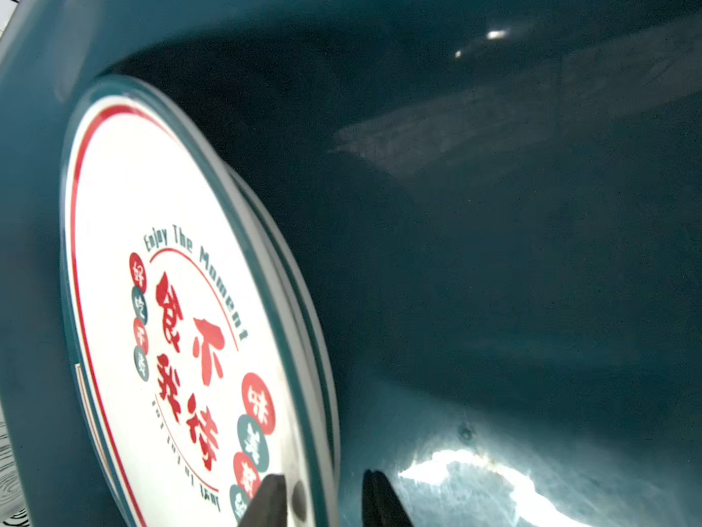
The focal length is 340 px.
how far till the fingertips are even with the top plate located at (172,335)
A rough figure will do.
About 0.06 metres.

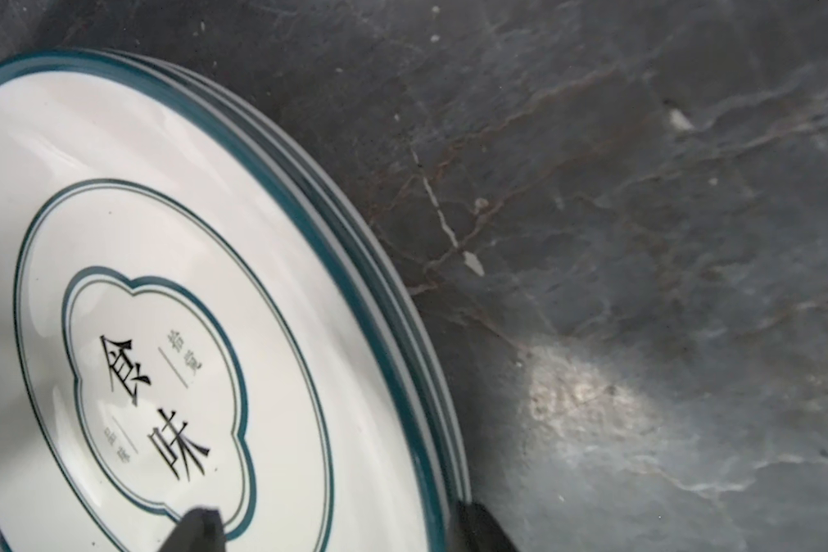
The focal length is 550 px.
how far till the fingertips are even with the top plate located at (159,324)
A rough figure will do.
About 0.07 metres.

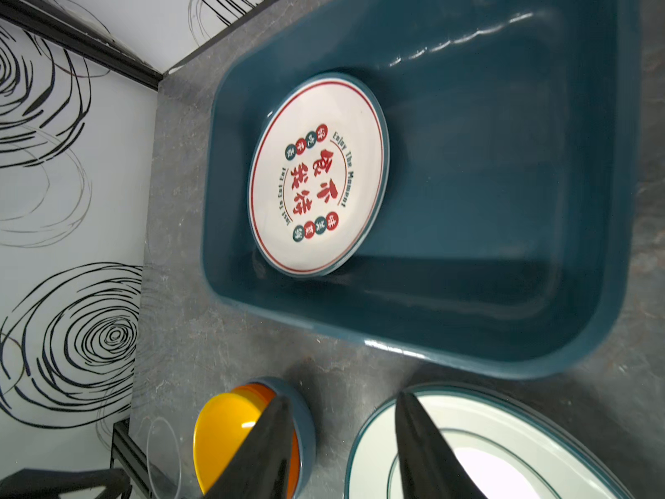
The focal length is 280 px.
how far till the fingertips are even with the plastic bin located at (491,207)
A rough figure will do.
About 0.14 metres.

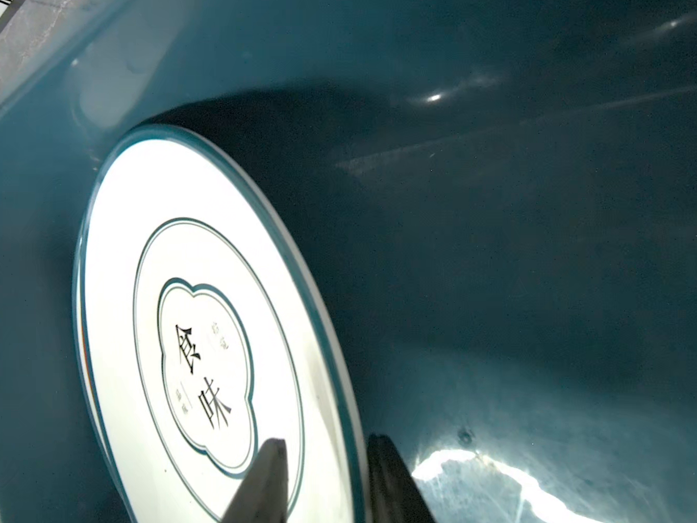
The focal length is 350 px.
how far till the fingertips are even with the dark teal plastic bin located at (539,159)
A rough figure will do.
About 0.03 metres.

